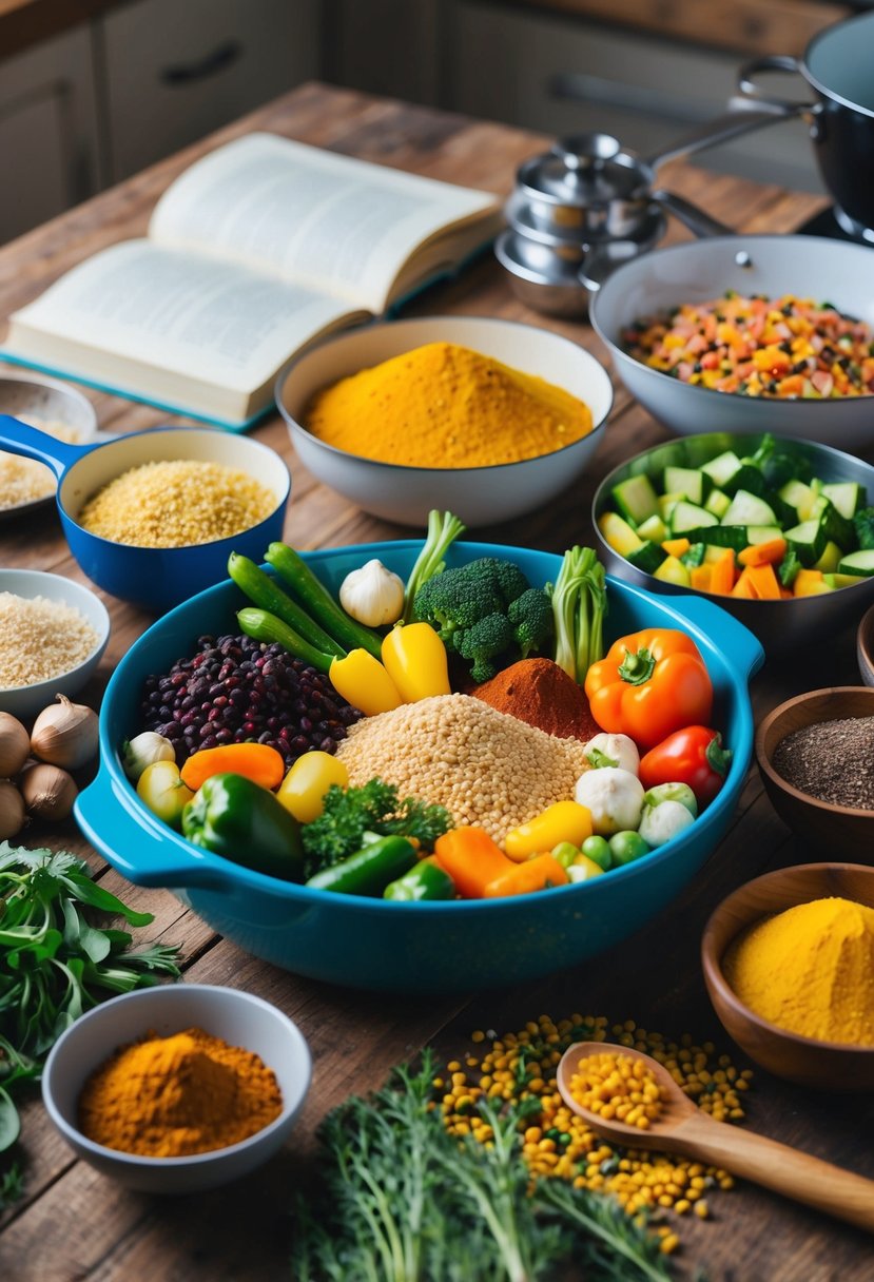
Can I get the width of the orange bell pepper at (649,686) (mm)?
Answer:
around 72 mm
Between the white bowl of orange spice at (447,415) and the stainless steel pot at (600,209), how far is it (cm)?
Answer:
around 33.1 cm
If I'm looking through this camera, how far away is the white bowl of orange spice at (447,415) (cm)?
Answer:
around 151.3 cm
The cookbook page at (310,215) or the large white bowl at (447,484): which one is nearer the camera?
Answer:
the large white bowl
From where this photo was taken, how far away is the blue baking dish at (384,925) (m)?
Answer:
around 1.139 m
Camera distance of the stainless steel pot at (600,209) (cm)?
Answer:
around 175.5 cm
